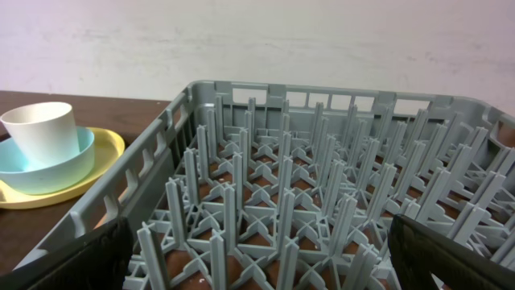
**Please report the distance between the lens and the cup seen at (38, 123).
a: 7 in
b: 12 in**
b

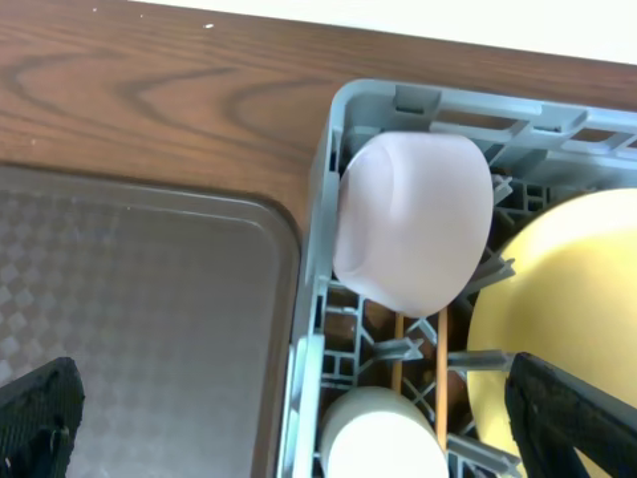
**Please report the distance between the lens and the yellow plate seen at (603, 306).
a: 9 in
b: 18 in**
a

